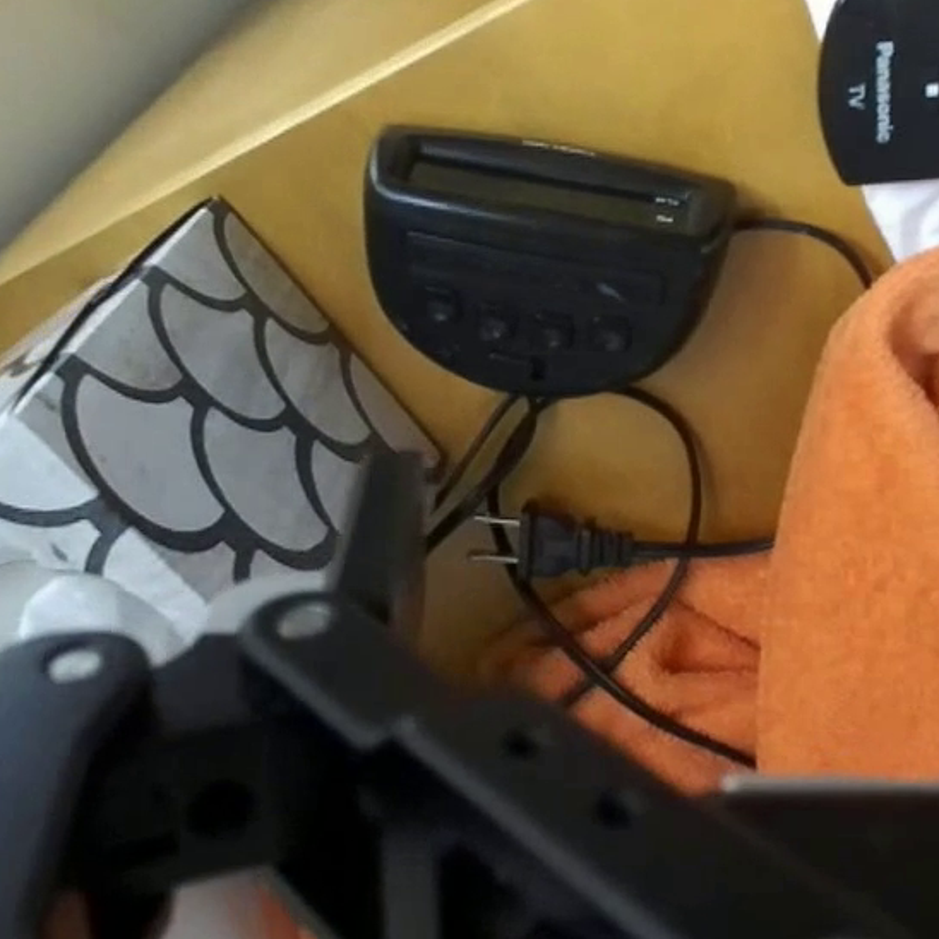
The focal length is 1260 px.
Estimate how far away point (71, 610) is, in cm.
27.7
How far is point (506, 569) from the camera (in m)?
0.416
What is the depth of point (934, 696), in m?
0.332
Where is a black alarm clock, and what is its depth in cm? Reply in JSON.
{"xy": [544, 244], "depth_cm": 32.5}
